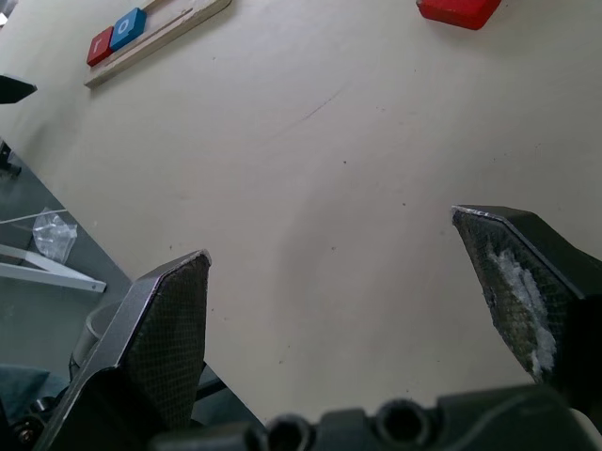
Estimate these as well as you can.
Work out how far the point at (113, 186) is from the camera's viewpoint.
23.7 cm
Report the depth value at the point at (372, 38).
17.6 cm
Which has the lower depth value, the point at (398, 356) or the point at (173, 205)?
The point at (398, 356)
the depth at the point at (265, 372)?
14.3 cm
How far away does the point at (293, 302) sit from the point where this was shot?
14.8 cm
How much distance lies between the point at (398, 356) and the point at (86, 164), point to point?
24.8 cm
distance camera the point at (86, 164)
26.4 cm
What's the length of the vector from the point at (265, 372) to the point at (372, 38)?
15.8 cm
